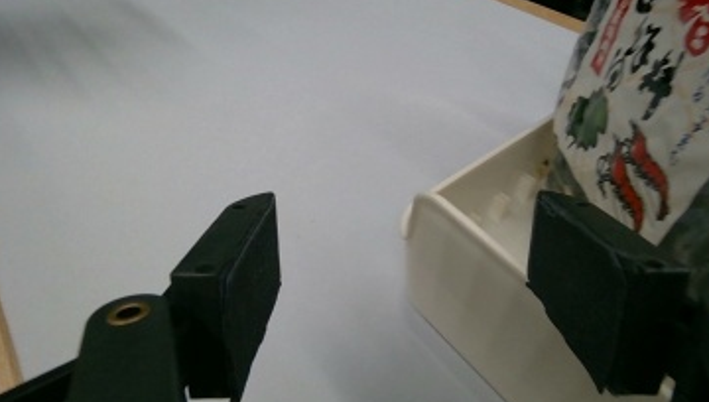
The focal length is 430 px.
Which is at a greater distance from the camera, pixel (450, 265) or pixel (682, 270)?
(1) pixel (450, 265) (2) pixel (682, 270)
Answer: (1) pixel (450, 265)
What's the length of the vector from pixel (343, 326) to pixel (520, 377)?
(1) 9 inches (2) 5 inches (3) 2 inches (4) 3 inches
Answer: (4) 3 inches
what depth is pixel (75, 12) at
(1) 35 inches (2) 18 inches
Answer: (2) 18 inches
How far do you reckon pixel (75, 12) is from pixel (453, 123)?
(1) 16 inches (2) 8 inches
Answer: (1) 16 inches
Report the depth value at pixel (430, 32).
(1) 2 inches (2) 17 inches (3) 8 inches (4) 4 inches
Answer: (2) 17 inches
